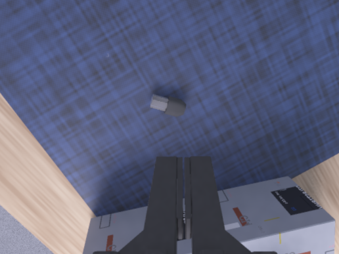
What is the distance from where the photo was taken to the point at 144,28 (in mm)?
256

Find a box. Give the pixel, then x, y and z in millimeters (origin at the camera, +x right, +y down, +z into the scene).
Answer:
[250, 222], at (73, 86, 259)

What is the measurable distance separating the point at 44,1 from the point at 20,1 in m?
0.019

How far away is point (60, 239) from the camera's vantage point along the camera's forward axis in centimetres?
31.2

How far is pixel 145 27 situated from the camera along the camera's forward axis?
0.839 feet

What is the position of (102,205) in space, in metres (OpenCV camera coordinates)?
(-0.070, 0.082, 0.305)

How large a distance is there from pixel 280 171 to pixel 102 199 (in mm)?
196

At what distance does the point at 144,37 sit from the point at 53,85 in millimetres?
93

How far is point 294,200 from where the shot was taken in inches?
10.89

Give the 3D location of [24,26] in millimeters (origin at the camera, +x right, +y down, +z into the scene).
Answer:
(-122, -85, 245)

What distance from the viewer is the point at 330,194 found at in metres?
0.336

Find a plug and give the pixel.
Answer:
(168, 105)

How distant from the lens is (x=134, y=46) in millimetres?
260

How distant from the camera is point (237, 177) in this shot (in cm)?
31.4

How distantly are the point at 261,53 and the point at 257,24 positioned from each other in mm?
27

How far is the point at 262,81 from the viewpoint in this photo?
283mm
